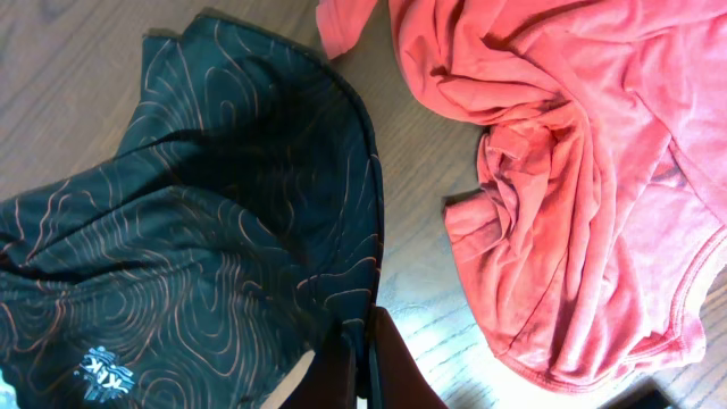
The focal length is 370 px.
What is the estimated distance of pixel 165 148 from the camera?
12.95 inches

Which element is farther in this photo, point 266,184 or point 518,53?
point 266,184

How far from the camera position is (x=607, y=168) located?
0.271m

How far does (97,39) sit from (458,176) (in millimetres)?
388

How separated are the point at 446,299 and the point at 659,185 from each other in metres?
0.188

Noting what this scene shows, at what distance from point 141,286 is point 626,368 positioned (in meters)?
0.424

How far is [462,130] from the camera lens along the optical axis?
309mm

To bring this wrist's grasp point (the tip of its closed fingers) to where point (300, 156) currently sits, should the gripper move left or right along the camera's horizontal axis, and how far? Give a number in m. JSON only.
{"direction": "left", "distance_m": 0.051}

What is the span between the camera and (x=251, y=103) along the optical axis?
1.053ft

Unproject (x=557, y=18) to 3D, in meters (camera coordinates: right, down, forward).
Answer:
(0.148, -0.138, 0.275)

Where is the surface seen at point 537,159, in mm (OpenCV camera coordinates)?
(137, -33, 283)

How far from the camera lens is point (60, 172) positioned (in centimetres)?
40.4

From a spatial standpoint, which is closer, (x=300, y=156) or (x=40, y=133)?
(x=300, y=156)

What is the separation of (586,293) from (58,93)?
1.796ft

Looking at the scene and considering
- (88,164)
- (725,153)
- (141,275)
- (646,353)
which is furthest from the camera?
(88,164)

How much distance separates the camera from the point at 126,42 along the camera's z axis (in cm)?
36.9

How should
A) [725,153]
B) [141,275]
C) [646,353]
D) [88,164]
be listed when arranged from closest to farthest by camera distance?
[725,153]
[646,353]
[141,275]
[88,164]

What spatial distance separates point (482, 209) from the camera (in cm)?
30.2

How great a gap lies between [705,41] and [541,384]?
0.952 feet

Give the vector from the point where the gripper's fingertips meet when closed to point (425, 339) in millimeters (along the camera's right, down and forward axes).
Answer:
(60, 90, 241)

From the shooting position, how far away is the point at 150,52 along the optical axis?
34.9 cm

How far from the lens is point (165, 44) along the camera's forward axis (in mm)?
337

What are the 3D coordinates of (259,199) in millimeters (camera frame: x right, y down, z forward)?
(-88, -3, 322)

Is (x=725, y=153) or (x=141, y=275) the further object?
(x=141, y=275)

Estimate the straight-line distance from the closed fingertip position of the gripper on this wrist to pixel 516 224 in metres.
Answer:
0.227

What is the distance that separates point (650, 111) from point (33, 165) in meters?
0.602

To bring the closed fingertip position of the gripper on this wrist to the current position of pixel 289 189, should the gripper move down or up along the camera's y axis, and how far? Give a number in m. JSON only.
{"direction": "up", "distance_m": 0.046}
